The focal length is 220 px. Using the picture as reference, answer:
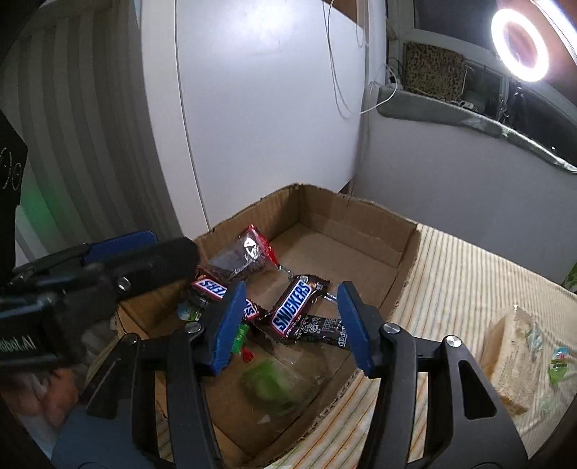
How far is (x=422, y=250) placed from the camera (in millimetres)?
259

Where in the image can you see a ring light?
[519, 39]

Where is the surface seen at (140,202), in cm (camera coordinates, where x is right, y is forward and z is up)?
(-22.1, 27.6, 3.8)

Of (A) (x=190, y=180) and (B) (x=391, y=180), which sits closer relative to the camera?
(A) (x=190, y=180)

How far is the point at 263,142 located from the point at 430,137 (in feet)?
1.775

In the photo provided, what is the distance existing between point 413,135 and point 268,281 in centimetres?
62.5

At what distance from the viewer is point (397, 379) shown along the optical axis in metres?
0.047

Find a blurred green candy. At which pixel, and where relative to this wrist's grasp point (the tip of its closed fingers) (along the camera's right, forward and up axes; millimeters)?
(273, 382), offset (-13, 9, -80)

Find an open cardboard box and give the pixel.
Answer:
(407, 267)

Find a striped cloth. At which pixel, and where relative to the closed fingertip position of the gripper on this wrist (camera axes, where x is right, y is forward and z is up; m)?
(468, 274), offset (0.235, 0.088, -0.023)

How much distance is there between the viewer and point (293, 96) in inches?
12.45

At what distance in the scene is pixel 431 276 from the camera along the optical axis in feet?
0.732

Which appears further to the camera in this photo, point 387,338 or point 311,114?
point 311,114

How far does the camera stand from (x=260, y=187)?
13.04 inches

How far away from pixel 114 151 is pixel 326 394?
0.356 meters

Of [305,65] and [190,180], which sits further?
[305,65]

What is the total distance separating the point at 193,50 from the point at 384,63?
85.8 centimetres

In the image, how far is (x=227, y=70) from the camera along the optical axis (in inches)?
7.72

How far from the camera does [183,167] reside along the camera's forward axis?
0.651 ft

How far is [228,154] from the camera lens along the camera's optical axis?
0.252 metres

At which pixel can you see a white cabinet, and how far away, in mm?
(271, 108), 286 mm

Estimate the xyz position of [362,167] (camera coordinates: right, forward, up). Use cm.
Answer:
(25.2, 72.4, 21.1)
